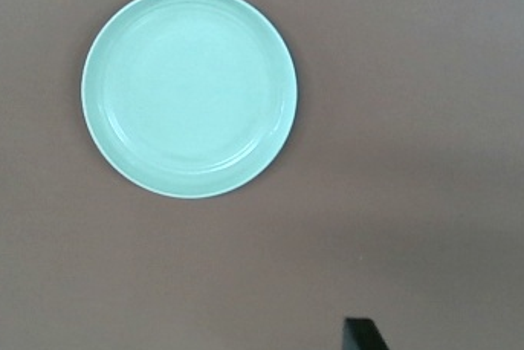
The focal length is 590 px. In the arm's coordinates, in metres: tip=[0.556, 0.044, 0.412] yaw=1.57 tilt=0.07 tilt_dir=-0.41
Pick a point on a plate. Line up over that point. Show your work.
Plate: pixel (190, 83)
Spot straight below the gripper: (210, 100)
Gap right in the image ~ -0.018 m
Gap up in the image ~ 0.016 m
Image right, in the arm's axes = (cos(yaw), sin(yaw)) = (cos(1.57), sin(1.57)) = (0.001, 1.000)
Image up, in the arm's axes = (-sin(yaw), cos(yaw)) = (-1.000, 0.001)
Move = gap right * image right + gap up * image up = -0.018 * (0.001, 1.000) + 0.016 * (-1.000, 0.001) = (-0.016, -0.018) m
Goal = tip + move = (0.556, 0.044) + (-0.016, -0.018) = (0.540, 0.026) m
Length of the move = sqrt((-0.016)**2 + (-0.018)**2) = 0.024 m
Already lined up (within 0.02 m)? 0.024 >= 0.02, so no
